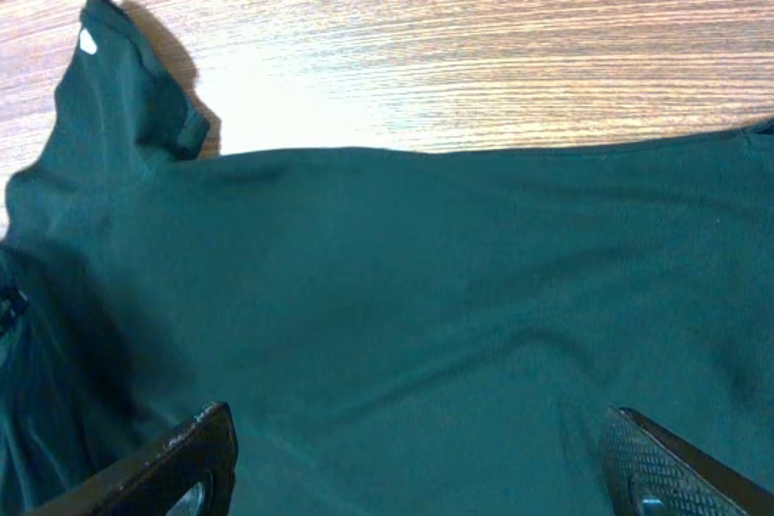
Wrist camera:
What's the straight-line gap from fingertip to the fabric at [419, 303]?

16.9 cm

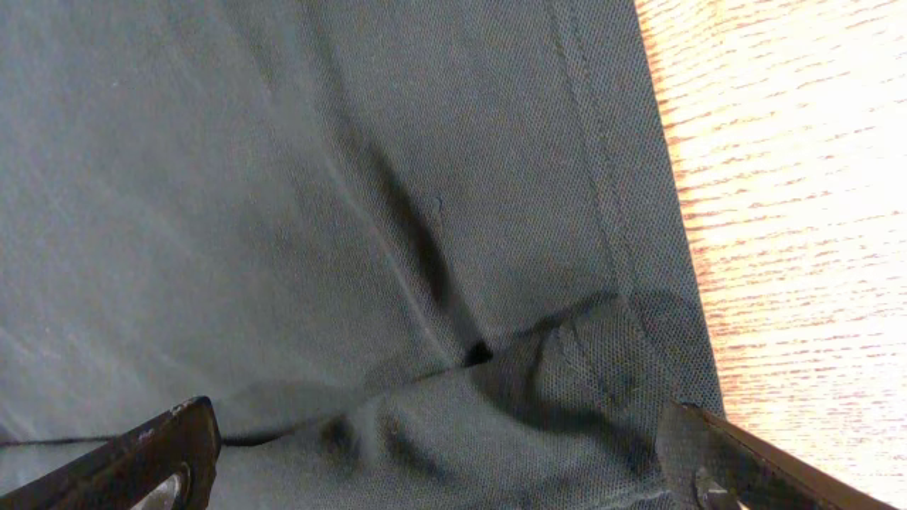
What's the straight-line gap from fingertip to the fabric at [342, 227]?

8.4 cm

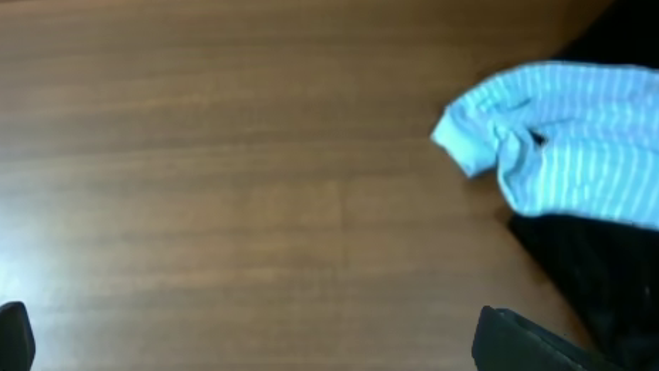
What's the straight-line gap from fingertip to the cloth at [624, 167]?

42.5 cm

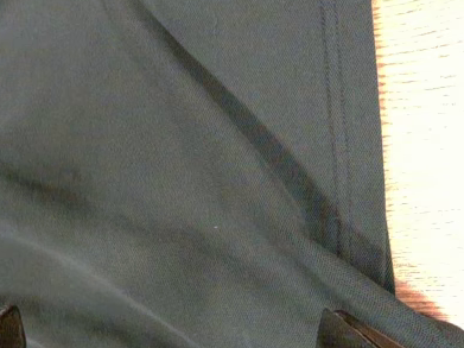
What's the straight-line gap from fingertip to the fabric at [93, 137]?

12.8 cm

